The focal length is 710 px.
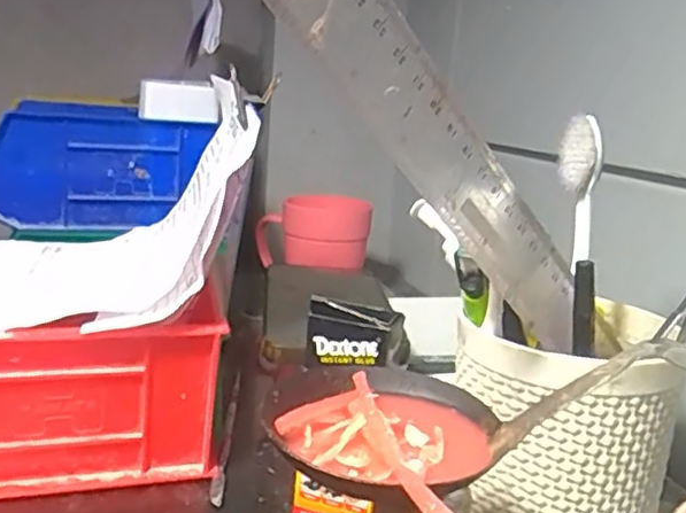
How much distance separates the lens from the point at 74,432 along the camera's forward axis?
1.171 ft

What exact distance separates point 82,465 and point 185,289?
0.342 feet

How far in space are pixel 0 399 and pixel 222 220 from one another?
129 mm

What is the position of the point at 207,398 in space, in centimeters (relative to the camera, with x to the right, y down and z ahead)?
(-6.7, 7.1, 36.8)

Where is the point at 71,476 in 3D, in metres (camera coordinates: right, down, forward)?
(-0.131, 0.107, 0.366)

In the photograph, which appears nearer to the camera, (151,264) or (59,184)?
(151,264)

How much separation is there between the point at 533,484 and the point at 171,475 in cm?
18.7

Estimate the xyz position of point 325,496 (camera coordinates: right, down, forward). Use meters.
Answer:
(-0.007, 0.111, 0.339)

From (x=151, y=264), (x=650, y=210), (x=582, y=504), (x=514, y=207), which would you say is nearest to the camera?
(x=514, y=207)

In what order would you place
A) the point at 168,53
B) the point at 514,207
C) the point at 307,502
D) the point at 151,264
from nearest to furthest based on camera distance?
the point at 514,207 → the point at 307,502 → the point at 151,264 → the point at 168,53

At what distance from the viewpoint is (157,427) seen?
367 mm

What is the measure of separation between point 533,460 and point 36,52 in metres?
0.70

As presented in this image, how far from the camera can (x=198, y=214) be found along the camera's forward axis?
1.313 ft

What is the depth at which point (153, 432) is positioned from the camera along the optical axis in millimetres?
367

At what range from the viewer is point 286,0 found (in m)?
0.17

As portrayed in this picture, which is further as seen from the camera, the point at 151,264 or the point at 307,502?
the point at 151,264

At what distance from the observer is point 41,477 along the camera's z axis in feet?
1.19

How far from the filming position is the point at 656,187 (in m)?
0.45

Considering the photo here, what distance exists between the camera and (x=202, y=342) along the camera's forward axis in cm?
35.2

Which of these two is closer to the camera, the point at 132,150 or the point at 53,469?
the point at 53,469

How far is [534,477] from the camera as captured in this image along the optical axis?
282 mm

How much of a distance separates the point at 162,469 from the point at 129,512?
0.094 feet

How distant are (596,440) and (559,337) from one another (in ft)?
0.14
